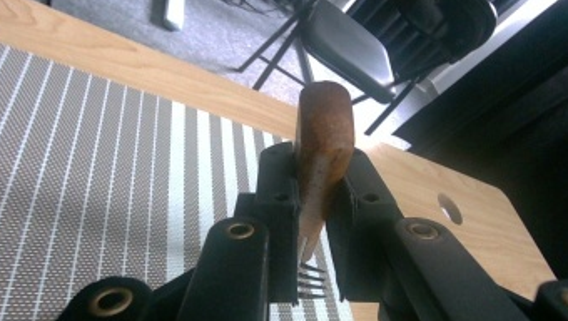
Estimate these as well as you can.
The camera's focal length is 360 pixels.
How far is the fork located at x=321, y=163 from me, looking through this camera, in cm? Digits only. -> 8.3
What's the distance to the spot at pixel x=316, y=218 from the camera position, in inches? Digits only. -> 3.9
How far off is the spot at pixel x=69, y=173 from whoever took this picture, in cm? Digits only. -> 21.3
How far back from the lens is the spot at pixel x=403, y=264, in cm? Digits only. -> 6.5
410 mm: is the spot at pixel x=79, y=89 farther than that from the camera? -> No.
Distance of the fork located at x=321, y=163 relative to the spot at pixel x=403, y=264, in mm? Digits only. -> 28
